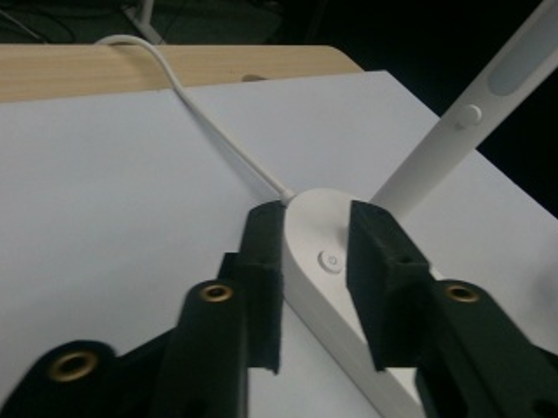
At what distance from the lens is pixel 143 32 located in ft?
4.965

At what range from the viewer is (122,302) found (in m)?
0.192

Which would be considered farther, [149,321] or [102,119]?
[102,119]

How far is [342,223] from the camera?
255 millimetres

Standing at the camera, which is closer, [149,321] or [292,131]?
[149,321]

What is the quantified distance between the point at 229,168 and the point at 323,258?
111mm

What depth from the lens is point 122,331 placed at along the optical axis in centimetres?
18.3

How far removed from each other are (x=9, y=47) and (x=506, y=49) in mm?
355

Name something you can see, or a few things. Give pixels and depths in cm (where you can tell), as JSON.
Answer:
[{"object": "small round power button", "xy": [330, 262], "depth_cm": 22.5}, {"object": "white cord", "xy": [206, 119]}]

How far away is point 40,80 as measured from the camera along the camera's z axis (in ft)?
0.975

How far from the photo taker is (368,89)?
1.651ft

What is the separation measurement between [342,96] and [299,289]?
307 mm

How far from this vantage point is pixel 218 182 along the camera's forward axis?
27.6 cm

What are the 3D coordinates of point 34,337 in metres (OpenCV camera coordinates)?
(-0.108, 0.057, 0.167)

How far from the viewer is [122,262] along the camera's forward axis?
206 millimetres

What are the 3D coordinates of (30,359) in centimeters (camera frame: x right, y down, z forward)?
(-10.6, 6.4, 16.1)

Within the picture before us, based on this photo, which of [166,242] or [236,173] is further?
[236,173]

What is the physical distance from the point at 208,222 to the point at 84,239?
0.074 meters
